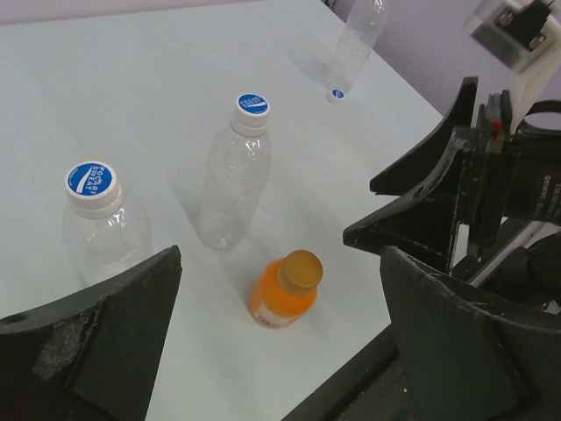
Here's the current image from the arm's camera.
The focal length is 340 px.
What move, in cm along the camera axes (x right, y down, z forward), would bring the gripper's fingertips exactly to the bottle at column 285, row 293? (0.3, 5.9, 17.9)
